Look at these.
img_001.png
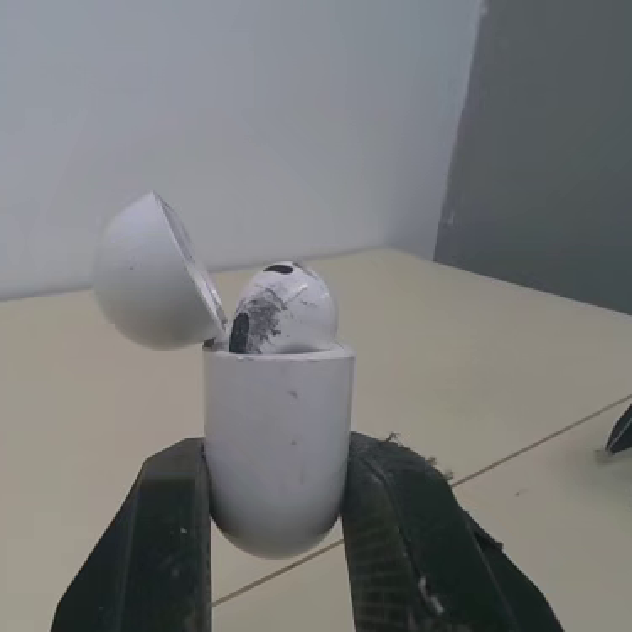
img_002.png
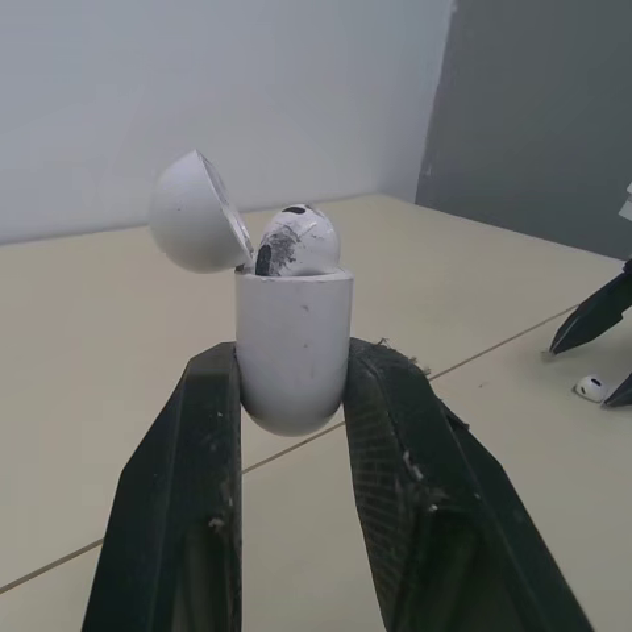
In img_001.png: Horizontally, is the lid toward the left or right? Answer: Left
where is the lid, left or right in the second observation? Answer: Left
